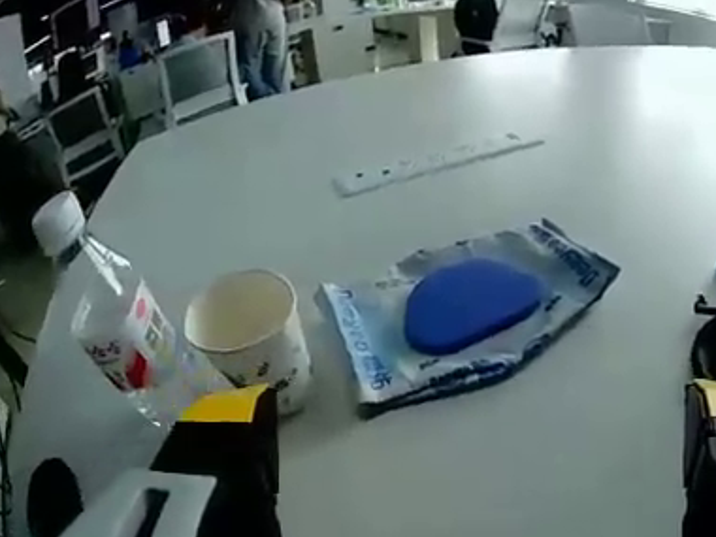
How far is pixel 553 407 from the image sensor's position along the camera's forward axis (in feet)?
0.722

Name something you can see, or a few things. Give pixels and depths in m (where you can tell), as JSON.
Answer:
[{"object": "white power strip", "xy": [434, 159], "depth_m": 0.500}, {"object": "round white table", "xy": [581, 515], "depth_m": 0.164}, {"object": "paper cup", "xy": [247, 334]}, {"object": "water bottle", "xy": [112, 321]}]

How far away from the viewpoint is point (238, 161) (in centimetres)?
62.0

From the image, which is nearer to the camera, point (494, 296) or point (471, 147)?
point (494, 296)

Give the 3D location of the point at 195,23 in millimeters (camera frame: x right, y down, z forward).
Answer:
(-1034, -1305, 1836)

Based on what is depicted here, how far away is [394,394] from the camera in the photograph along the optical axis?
0.809 ft

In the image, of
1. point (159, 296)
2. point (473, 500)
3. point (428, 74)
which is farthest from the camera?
point (428, 74)

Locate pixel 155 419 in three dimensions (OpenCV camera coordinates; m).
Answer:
(-0.149, 0.106, 0.242)

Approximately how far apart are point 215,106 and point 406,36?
3077 mm

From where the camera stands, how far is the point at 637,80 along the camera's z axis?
2.277 feet

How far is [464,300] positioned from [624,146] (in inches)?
15.32

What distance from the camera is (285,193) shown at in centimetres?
50.0

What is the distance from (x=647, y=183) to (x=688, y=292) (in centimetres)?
19.1

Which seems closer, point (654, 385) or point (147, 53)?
point (654, 385)

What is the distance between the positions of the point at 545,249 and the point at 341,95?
0.647 metres

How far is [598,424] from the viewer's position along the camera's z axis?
201 millimetres

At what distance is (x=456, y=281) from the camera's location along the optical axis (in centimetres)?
30.7

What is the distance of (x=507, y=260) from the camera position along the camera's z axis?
0.316 m
